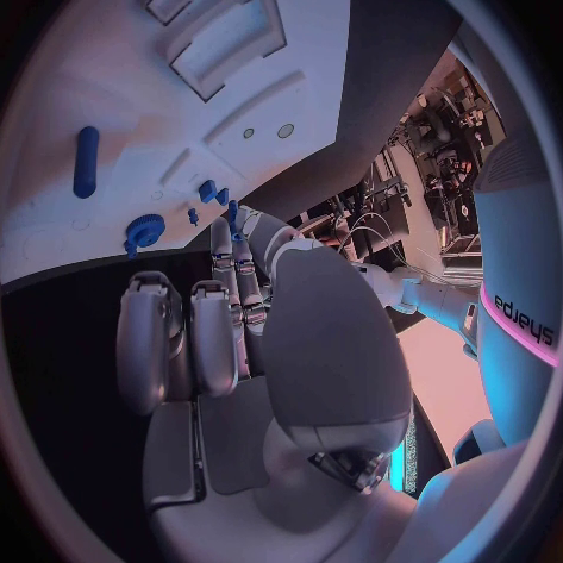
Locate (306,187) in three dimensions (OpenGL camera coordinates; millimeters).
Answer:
(69, 206, -408)

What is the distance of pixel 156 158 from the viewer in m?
0.109

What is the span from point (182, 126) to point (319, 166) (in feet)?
0.958

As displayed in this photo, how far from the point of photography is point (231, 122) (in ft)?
0.394

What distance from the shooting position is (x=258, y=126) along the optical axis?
5.50 inches

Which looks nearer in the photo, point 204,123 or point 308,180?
point 204,123

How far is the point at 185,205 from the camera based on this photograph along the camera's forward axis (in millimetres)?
205

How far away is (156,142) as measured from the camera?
0.308 ft

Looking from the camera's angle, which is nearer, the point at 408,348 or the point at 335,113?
the point at 335,113

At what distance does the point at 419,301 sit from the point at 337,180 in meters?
0.395

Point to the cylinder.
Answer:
(86, 160)

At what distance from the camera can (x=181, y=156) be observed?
0.414 feet

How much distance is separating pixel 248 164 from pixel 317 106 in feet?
0.363

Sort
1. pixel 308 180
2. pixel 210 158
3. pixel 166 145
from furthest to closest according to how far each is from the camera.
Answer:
pixel 308 180
pixel 210 158
pixel 166 145

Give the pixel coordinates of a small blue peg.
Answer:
[232,212]

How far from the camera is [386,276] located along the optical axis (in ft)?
1.216

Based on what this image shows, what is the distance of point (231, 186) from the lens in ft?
0.739

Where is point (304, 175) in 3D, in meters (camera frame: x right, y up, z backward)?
(0.052, 0.192, -0.331)

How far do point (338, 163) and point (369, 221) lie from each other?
1.223 m
